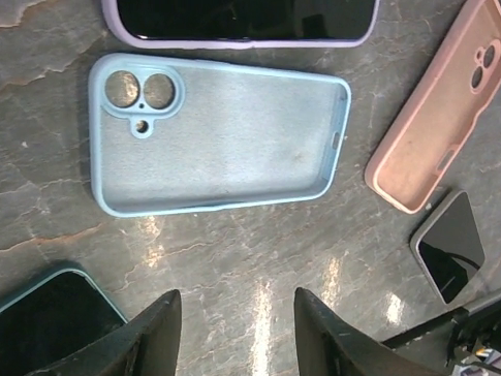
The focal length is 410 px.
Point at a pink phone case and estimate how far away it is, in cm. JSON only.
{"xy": [461, 81], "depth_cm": 30.8}
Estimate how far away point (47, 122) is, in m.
0.177
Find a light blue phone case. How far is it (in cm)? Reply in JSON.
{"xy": [246, 135], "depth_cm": 23.2}
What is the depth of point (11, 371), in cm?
21.0
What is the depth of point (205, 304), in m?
0.271
